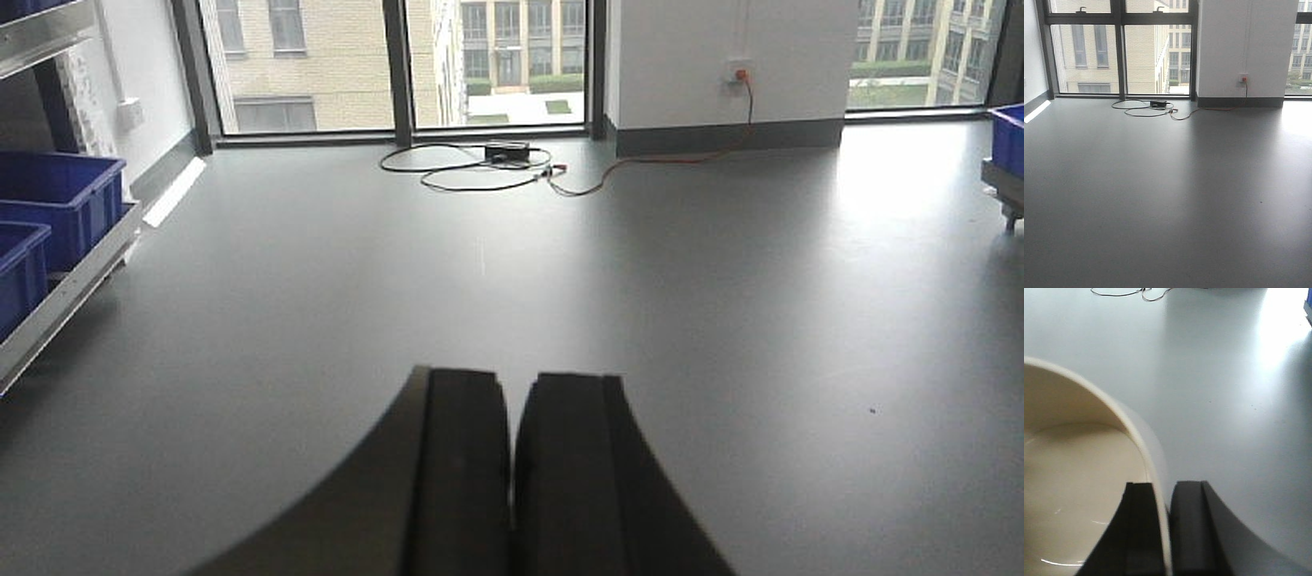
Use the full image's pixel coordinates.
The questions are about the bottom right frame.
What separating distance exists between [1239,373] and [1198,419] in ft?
1.586

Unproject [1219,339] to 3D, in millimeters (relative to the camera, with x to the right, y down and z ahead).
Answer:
(362, -656, 2088)

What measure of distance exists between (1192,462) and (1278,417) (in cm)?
54.2

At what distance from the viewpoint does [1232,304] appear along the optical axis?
8.068 ft

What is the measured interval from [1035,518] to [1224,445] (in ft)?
4.256

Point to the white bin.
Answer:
(1047, 468)

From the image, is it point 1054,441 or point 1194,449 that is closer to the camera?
point 1054,441

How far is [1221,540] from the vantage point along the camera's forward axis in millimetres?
77

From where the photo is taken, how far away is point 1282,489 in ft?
3.966

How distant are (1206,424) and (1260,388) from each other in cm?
43.6

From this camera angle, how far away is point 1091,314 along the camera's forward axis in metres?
2.385

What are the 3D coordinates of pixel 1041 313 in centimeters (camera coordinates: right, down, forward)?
(-102.7, -96.6, 240.7)

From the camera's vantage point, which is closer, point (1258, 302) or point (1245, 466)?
point (1245, 466)

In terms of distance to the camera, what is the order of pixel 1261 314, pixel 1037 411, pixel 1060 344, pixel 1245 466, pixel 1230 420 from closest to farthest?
pixel 1037 411
pixel 1245 466
pixel 1230 420
pixel 1060 344
pixel 1261 314

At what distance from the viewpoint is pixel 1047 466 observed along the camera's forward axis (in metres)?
0.167

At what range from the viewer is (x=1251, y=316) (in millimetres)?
2311

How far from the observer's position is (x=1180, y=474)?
4.250ft

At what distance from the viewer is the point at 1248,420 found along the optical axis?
152.9 cm
